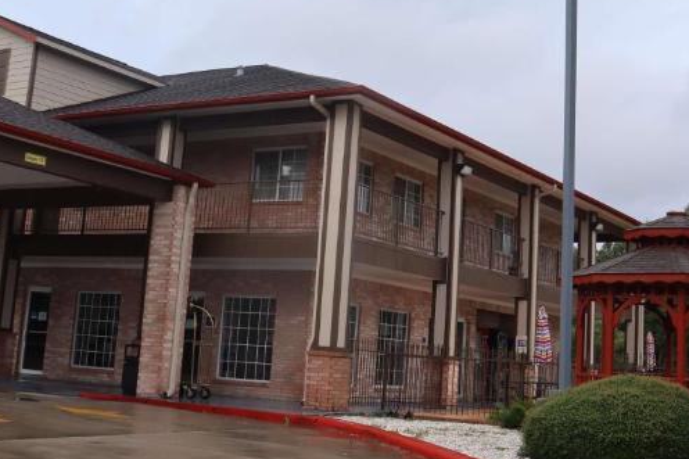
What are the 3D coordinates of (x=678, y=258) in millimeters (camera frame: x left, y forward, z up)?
(-6216, 19132, -542)

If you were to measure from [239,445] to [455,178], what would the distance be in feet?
43.3

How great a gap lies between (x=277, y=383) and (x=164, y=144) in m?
5.99

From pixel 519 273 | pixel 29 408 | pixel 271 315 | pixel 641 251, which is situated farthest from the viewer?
pixel 519 273

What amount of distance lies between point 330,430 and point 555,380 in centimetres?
1059

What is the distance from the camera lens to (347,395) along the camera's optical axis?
69.7 feet

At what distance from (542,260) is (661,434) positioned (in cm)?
2422

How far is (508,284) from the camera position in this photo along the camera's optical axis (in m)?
29.1

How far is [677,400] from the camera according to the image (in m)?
10.6

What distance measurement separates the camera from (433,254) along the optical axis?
25.8 metres

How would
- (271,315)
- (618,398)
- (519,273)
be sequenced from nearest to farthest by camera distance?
(618,398)
(271,315)
(519,273)

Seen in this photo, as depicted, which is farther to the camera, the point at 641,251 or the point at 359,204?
the point at 359,204

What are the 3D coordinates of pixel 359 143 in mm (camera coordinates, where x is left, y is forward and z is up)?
(-348, 23271, 1939)

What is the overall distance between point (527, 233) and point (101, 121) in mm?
12680

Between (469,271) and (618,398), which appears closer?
(618,398)

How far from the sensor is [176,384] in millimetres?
22035

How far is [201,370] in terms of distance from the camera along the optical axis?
80.6 ft

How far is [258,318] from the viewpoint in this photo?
2402cm

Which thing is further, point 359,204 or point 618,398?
point 359,204

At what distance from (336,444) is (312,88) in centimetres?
918

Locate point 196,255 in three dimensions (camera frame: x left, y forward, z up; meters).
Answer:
(3.37, 23.98, -0.58)

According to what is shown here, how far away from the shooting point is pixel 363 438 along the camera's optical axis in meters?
16.8

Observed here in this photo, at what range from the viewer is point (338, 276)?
70.1 feet
